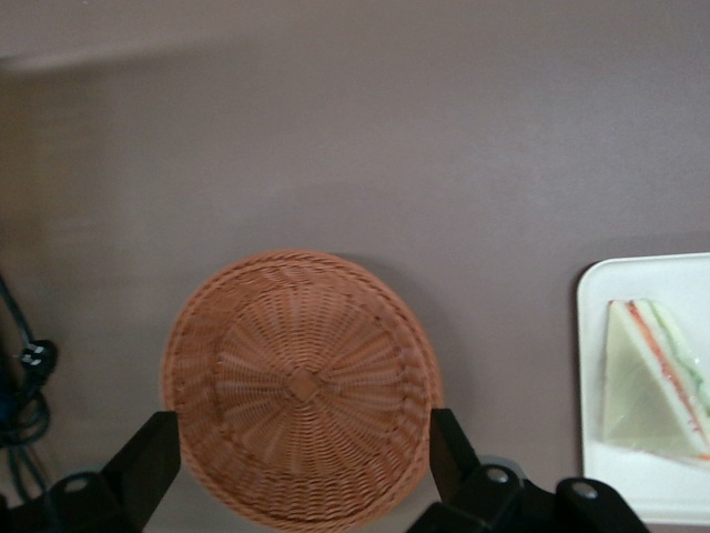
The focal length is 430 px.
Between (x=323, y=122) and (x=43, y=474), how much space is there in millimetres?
569

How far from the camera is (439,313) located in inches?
17.85

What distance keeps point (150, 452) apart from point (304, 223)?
362 mm

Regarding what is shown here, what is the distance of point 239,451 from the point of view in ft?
1.587

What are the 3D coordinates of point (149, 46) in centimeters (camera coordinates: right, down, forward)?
(-23.6, -25.6, 48.4)

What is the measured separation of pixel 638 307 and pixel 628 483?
7.12 inches

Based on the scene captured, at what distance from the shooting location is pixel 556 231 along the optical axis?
42.8 cm

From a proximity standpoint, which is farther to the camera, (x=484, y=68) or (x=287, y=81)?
(x=287, y=81)

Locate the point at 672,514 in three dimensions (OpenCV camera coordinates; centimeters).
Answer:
(31.4, 24.2, 42.9)

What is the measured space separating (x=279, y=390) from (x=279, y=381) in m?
0.010

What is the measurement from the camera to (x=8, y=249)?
0.537 meters

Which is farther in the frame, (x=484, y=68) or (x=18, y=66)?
(x=18, y=66)

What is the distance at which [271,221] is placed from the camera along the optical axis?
18.74 inches

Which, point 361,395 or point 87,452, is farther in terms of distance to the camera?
point 87,452

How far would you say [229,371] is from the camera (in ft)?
1.599

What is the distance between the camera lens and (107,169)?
505 millimetres

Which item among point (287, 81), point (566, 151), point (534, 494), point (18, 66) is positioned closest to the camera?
point (534, 494)

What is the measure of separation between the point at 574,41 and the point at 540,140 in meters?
0.096

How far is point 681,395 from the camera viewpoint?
357 millimetres

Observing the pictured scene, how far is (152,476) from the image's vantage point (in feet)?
0.408

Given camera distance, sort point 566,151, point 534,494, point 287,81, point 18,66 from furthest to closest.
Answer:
point 18,66
point 287,81
point 566,151
point 534,494

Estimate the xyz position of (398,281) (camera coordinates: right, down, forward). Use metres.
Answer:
(0.043, 0.010, 0.458)

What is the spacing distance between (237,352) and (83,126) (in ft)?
1.067
